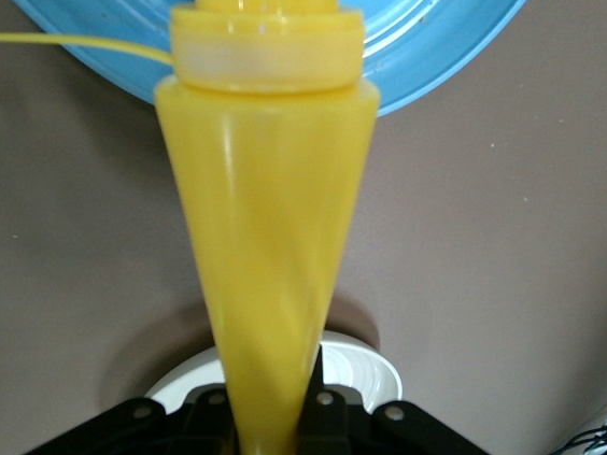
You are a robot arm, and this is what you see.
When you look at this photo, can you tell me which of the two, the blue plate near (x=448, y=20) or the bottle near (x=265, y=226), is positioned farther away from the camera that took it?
the blue plate

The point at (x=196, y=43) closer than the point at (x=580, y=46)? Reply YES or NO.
YES

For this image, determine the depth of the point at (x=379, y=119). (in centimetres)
approximately 20.2 cm

